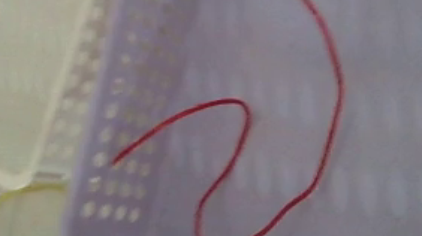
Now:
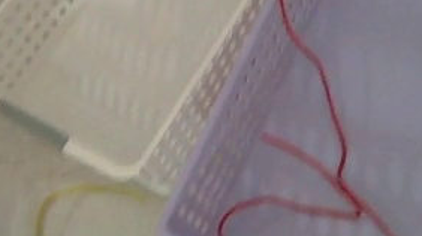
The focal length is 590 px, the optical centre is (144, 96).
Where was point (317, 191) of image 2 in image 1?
[253, 144]
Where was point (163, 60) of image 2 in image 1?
[71, 28]
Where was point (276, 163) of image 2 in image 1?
[202, 120]
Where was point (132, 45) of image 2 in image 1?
[38, 19]
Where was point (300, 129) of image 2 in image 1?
[221, 73]
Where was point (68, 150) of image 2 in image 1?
out of view
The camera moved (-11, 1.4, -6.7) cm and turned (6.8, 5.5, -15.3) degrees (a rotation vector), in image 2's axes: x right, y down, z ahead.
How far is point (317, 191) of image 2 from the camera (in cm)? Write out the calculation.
In image 1: (253, 144)
Lens distortion: small
Corrected for the turn = (253, 144) rotated by (-6.8, -5.5, 15.3) degrees = (171, 234)
Shift in x = 171 - 317 = -146 px
Pixels from centre = 171 - 144 = 27 px
Depth = (focal length * move right - pixels from centre * move ahead) / shift = (590 * (-11) - 27 * (-6.7)) / (-146) = (-6490 - (-180.9)) / (-146) = -6309.1 / (-146) = 43.2 cm
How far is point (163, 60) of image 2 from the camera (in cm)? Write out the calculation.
In image 1: (71, 28)
Lens distortion: small
Corrected for the turn = (71, 28) rotated by (-6.8, -5.5, 15.3) degrees = (26, 73)
Shift in x = 26 - 163 = -137 px
Pixels from centre = 26 - 144 = -118 px
Depth = (focal length * move right - pixels from centre * move ahead) / shift = (590 * (-11) - (-118) * (-6.7)) / (-137) = (-6490 - 790.6) / (-137) = -7280.6 / (-137) = 53.1 cm
